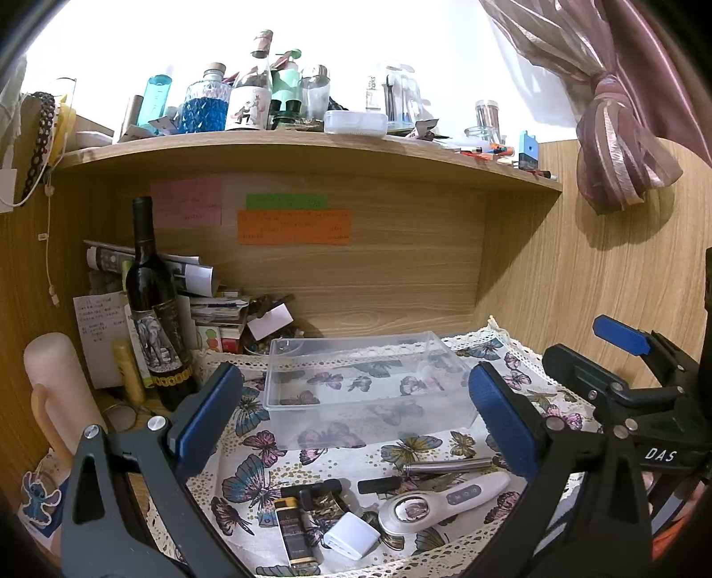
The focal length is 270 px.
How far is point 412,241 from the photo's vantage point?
0.54 metres

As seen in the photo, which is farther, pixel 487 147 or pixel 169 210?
pixel 169 210

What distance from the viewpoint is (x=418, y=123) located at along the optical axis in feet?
0.82

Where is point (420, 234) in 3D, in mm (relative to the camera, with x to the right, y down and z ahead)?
(130, -107, 541)

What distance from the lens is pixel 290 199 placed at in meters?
0.46

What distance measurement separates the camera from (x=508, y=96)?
0.46 meters

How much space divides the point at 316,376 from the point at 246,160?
342 millimetres

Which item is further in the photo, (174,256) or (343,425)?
(174,256)

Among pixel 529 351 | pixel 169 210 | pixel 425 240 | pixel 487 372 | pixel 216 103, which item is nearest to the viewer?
pixel 487 372

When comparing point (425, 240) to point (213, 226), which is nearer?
point (213, 226)

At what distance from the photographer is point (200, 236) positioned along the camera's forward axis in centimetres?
42.4

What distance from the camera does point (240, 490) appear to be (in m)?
0.20

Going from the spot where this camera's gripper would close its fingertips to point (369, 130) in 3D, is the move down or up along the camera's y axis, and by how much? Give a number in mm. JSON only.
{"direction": "up", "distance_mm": 190}

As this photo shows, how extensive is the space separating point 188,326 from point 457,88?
0.73m

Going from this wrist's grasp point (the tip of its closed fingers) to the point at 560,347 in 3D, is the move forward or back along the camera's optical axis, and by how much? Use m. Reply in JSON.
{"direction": "back", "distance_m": 0.020}

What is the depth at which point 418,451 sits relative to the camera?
10.91 inches

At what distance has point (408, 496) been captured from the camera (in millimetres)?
185

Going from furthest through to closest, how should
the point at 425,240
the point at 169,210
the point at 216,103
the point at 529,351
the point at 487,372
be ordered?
the point at 425,240 → the point at 529,351 → the point at 169,210 → the point at 216,103 → the point at 487,372

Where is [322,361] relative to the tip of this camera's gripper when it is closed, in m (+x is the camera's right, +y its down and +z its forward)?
(-0.058, 0.092, 0.322)

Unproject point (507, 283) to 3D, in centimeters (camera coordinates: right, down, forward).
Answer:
(31.8, -0.7, 51.4)

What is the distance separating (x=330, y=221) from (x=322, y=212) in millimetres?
22

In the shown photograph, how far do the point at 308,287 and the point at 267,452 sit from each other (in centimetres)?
31.2

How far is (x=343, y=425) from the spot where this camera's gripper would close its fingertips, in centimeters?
18.0

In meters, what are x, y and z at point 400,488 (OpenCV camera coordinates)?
(0.046, 0.210, 0.225)

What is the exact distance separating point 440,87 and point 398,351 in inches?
22.87

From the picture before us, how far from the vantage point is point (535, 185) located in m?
0.35

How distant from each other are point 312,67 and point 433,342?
46.9cm
